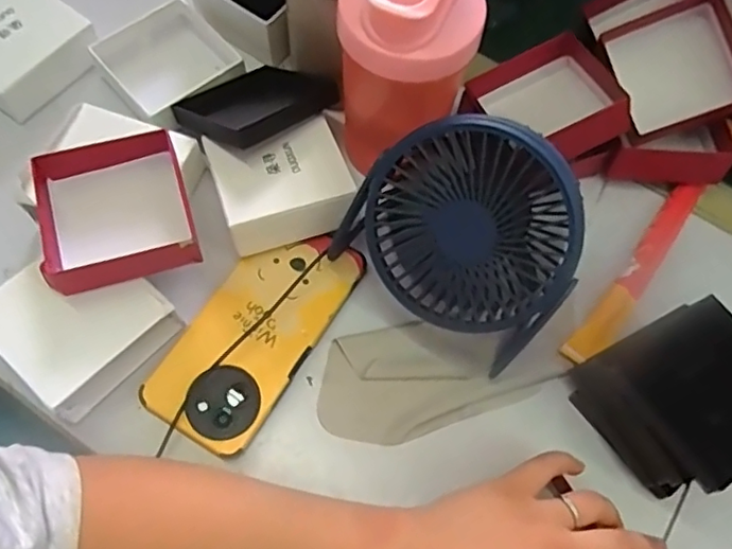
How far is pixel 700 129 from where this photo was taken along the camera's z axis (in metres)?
0.48

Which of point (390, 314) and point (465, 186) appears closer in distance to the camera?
point (465, 186)

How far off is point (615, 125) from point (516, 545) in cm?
28.6

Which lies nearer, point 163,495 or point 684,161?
point 163,495

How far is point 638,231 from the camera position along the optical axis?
472 millimetres

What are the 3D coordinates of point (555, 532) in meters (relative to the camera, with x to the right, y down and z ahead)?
(0.100, 0.137, 0.324)

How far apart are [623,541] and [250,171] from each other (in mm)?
327

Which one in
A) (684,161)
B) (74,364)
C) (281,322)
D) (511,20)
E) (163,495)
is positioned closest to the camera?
(163,495)

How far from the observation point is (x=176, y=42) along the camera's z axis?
53.9 cm

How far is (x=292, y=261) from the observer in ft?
1.44

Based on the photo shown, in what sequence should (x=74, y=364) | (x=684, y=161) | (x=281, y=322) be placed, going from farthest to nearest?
(x=684, y=161)
(x=281, y=322)
(x=74, y=364)

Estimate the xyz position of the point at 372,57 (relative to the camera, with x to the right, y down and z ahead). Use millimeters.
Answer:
(4, -126, 357)

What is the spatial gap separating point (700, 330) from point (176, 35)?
0.47 metres

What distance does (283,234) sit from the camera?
42.8cm

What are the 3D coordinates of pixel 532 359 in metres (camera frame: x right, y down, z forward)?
(0.115, 0.059, 0.425)

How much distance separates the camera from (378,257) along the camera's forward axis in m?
0.39

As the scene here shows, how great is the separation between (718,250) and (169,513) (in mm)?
426

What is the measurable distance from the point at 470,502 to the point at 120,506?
0.604 feet

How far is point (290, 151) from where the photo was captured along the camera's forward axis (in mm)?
434

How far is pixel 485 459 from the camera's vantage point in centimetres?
40.0

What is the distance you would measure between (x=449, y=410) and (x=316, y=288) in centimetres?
12.3

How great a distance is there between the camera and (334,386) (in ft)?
1.35
